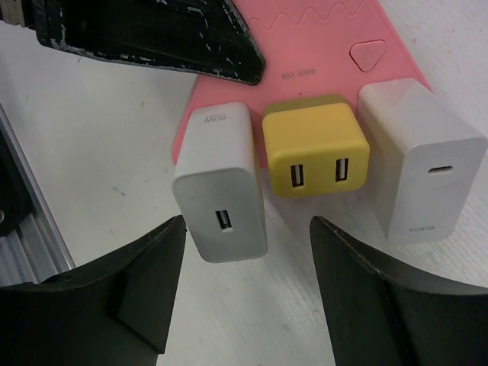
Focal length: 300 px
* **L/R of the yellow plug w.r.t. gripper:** right
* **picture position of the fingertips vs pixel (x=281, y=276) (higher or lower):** higher
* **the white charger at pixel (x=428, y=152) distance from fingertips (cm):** 8.4
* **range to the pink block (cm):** 13.1
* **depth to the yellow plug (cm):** 11.4
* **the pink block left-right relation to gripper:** right
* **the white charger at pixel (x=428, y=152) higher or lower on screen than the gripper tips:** higher
